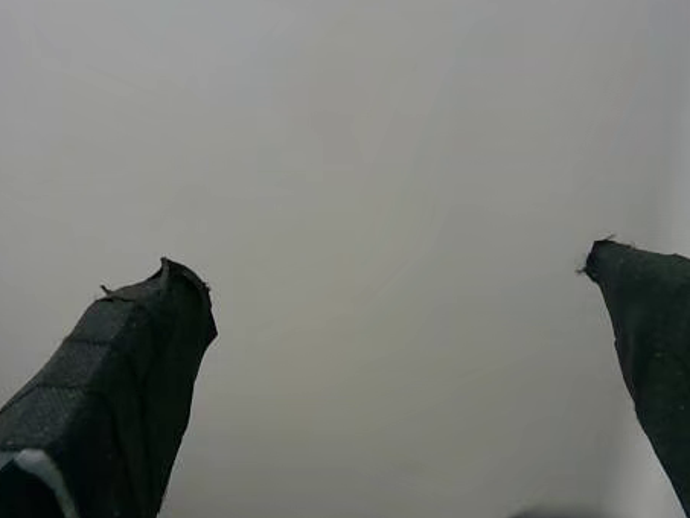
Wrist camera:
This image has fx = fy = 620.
Can you tell how far the spot at (638, 383) is from the camera in inches? Number only.
Answer: 3.6
Distance, the spot at (127, 357) to the spot at (115, 497) in inches? Number only.
Answer: 0.6
What's the range from the camera to the spot at (651, 370) in inches? Number only.
Answer: 3.4
Ranking the spot at (628, 328) and the spot at (115, 497) by distance from the camera, which comes out farther?
Answer: spot at (628, 328)
distance camera the spot at (127, 357)
Give it in inches. Number only.
Answer: 2.9
What's the distance from my viewpoint to the spot at (136, 415) in inches? Number only.
Answer: 3.0
